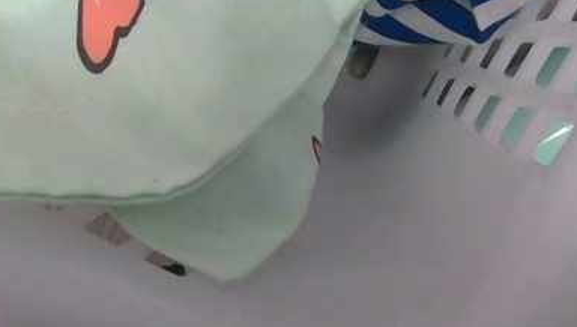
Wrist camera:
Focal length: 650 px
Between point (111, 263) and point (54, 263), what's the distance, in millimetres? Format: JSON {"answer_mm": 7}
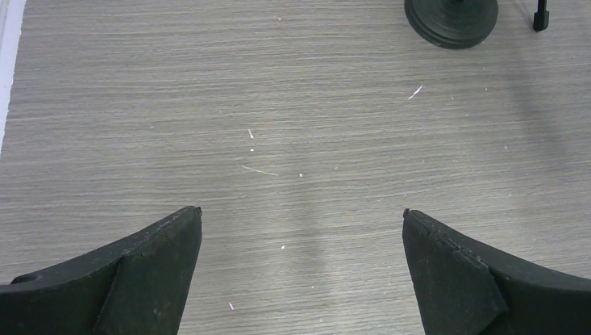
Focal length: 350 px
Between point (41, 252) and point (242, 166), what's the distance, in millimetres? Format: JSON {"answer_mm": 198}
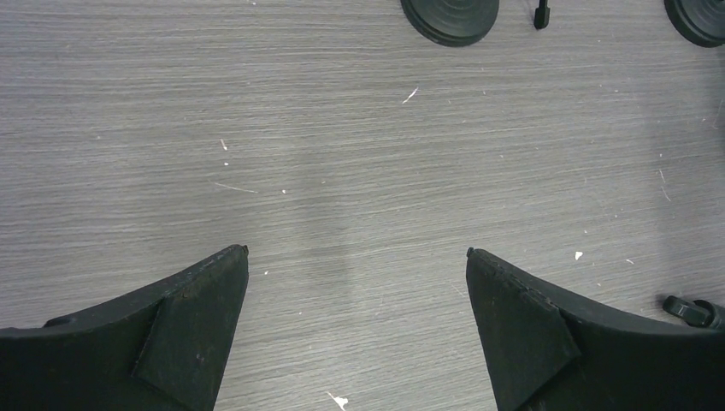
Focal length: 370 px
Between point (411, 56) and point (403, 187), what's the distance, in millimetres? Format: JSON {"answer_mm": 139}
